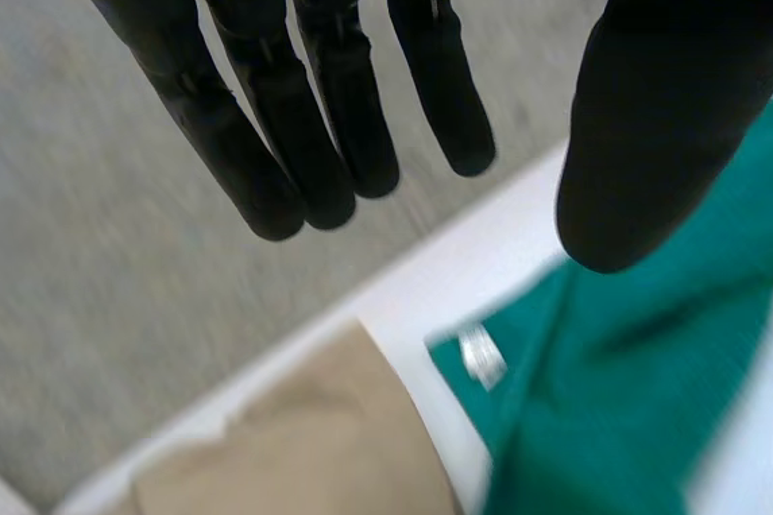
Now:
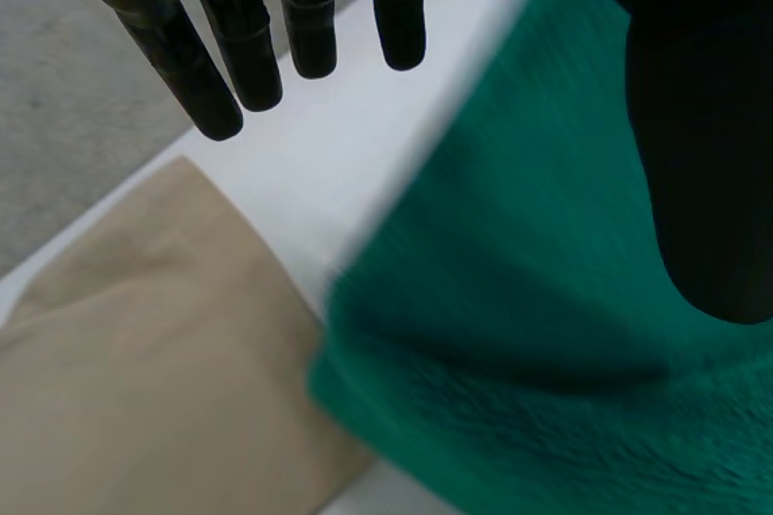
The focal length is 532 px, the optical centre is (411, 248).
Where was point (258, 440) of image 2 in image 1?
[375, 509]
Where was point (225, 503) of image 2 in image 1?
out of view
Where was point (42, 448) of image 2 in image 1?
[234, 494]
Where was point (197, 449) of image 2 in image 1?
[333, 510]
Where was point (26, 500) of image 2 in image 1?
out of view
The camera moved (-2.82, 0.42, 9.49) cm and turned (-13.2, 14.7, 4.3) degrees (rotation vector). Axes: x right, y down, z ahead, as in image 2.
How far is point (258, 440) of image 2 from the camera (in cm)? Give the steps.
In image 1: (375, 509)
Lens distortion: small
With the camera's turn undone = (375, 509) rotated by (13.2, -14.7, -4.3) degrees = (256, 385)
Disparity in y = 385 - 440 = -55 px
Pixels from centre = 385 - 248 = 137 px
Depth = (focal length × move down - pixels from centre × move ahead) / disparity = (532 × 0.42 - 137 × 9.49) / (-55) = (223.44 - 1300.13) / (-55) = -1076.69 / (-55) = 19.6 cm
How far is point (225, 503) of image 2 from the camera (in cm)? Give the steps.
In image 1: out of view, so can't triangulate
Depth by eye ≈ 18.9 cm
